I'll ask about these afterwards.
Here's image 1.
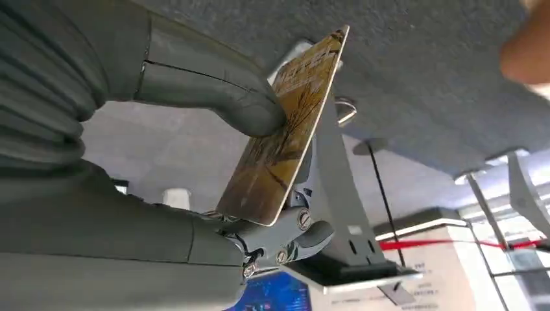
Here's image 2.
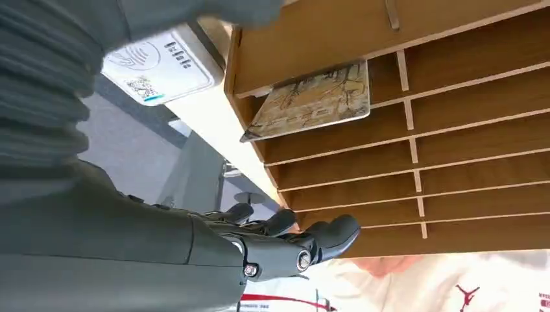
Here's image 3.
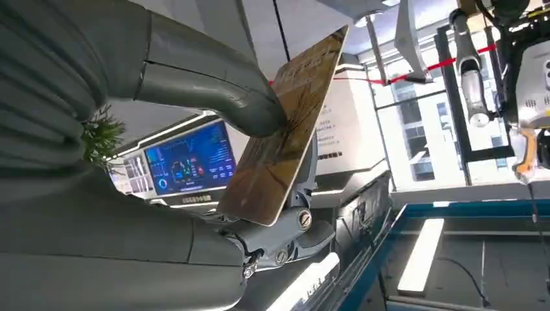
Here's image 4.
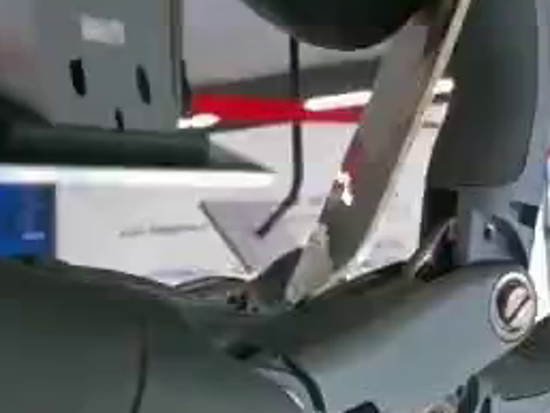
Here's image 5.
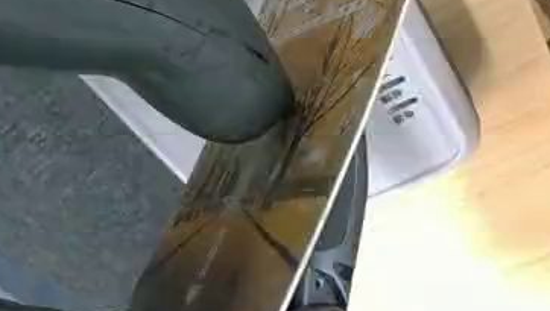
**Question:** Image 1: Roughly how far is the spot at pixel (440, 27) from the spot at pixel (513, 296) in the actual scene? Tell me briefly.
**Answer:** Roughly 4.0 metres.

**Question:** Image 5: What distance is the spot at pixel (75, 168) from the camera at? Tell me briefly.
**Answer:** 1.2 metres.

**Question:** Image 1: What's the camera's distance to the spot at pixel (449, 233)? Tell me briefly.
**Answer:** About 3.9 metres from the camera.

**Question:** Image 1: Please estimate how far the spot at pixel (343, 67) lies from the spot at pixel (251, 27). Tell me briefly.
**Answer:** Straight line: 0.5 metres.

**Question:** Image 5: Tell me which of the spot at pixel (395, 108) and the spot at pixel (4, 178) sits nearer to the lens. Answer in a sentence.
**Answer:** The spot at pixel (395, 108) is closer to the camera.

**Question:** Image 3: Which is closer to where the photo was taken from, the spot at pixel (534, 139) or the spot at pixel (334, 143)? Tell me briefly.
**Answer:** The spot at pixel (534, 139), I think.

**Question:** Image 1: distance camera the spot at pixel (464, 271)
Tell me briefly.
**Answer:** Approximately 3.5 metres.

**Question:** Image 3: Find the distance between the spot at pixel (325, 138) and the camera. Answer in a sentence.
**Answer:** I'd say 4.5 metres.

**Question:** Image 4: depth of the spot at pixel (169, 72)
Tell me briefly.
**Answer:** 1.1 metres.

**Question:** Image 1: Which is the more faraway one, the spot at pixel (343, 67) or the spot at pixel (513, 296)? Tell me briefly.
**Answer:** The spot at pixel (513, 296).

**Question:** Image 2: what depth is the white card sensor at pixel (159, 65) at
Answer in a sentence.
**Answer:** It's about 0.2 metres away.

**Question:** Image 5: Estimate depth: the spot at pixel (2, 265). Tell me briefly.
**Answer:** 1.4 metres, roughly.

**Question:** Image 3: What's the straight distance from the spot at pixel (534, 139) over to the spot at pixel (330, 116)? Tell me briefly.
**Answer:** Close to 3.2 metres.

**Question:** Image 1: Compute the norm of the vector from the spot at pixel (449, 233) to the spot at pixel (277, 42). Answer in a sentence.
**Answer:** That's roughly 3.9 metres.

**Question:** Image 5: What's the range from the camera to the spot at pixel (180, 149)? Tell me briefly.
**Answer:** Roughly 0.2 metres.

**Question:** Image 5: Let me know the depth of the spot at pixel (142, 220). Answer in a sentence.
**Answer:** It's roughly 1.3 metres from the lens.

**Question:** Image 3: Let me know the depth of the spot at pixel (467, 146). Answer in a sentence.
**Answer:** The spot at pixel (467, 146) sits about 3.8 metres away.

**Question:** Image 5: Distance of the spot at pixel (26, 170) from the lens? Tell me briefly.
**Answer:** Close to 1.2 metres.

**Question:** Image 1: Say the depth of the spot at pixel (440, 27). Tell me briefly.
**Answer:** Roughly 1.3 metres.

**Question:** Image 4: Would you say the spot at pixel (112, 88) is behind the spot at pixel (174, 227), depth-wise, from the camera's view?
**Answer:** No

